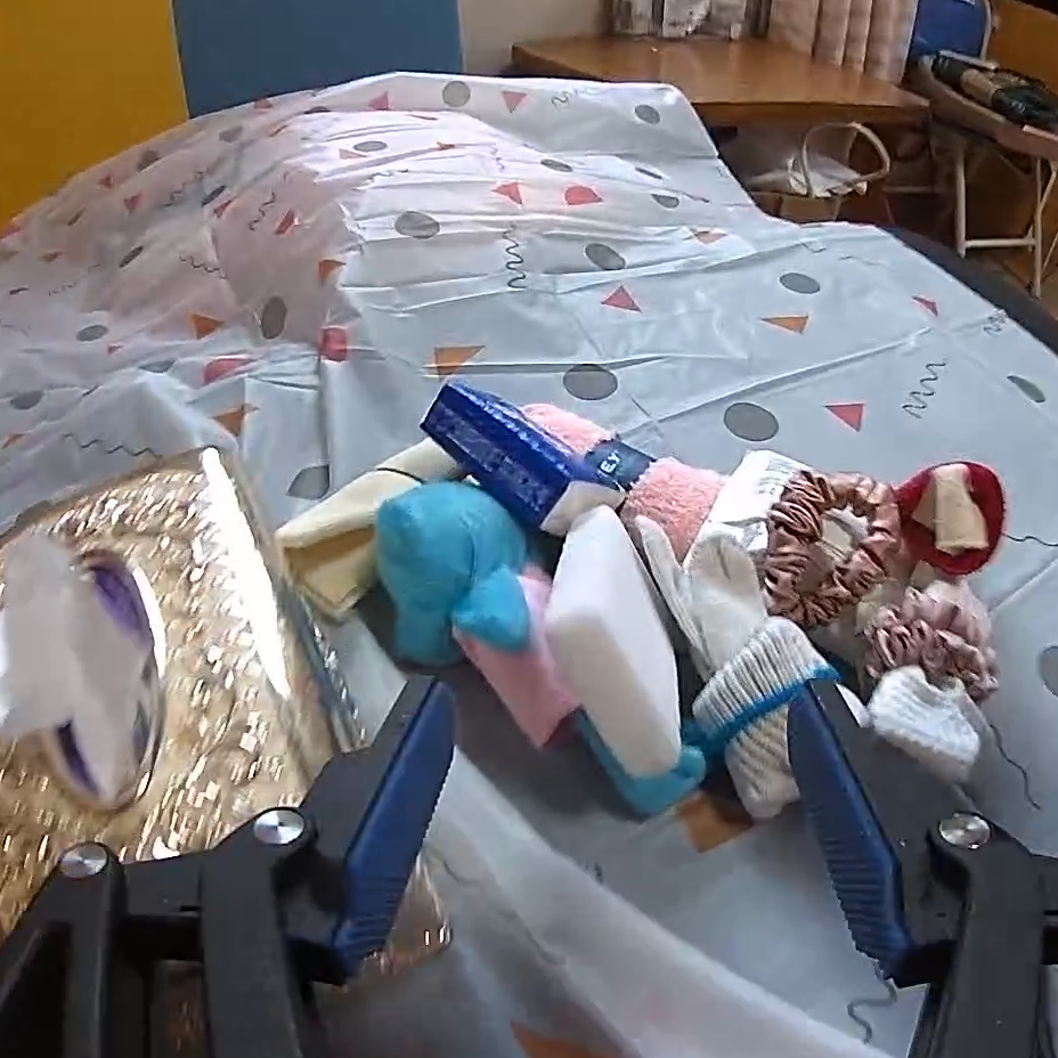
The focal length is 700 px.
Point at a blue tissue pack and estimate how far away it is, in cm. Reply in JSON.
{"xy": [519, 465], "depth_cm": 25.9}
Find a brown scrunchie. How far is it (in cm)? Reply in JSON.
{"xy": [810, 584], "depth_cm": 25.5}
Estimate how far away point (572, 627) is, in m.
0.181
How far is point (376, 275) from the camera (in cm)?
40.0
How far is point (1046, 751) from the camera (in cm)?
24.7
